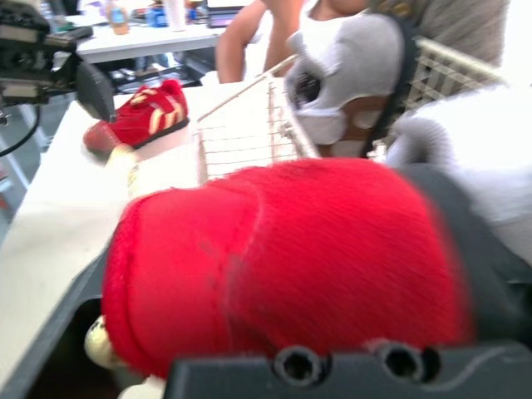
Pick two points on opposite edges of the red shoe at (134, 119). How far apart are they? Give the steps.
True span ≈ 15.9 cm
Edge pixels: (84, 142), (184, 97)
Apparent span = √((184 - 84)² + (142 - 97)²) = 110 px
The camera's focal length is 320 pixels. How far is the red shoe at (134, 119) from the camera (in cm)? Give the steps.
Depth = focal length · true span / apparent span = 320 · 15.9 / 110 = 46.3 cm
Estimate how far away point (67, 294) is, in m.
0.063
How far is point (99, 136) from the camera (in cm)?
43.2
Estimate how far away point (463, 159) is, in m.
0.073
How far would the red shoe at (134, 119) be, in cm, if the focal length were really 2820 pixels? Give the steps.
Depth = focal length · true span / apparent span = 2820 · 15.9 / 110 = 407.6 cm
